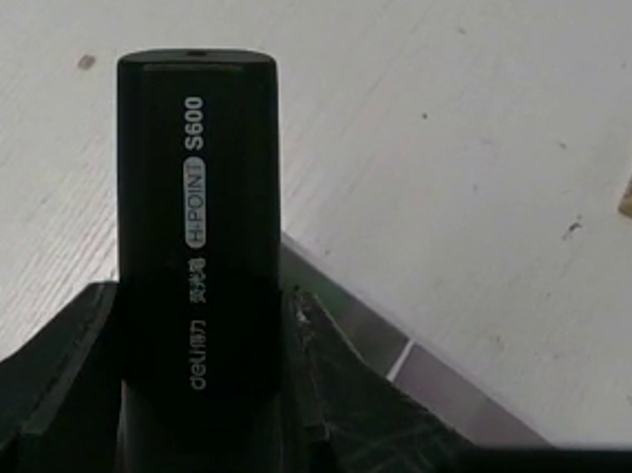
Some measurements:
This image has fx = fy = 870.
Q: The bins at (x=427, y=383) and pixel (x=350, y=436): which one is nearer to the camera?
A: pixel (x=350, y=436)
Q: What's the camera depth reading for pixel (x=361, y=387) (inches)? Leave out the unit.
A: 3.9
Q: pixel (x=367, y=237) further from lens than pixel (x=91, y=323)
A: yep
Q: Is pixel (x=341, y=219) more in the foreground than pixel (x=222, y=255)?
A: nope
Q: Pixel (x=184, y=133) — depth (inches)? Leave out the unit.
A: 5.0
